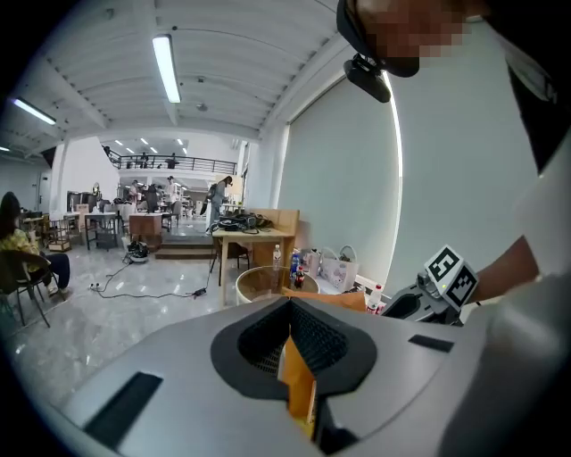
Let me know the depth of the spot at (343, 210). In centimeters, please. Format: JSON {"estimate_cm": 112.0}
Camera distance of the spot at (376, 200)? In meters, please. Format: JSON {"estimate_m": 0.851}
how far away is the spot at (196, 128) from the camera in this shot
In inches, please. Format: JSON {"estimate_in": 82.7}
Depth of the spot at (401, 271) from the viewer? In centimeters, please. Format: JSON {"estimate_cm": 66.4}
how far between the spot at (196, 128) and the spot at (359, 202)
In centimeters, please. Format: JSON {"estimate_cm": 329.9}
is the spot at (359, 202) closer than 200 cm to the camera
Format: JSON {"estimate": true}
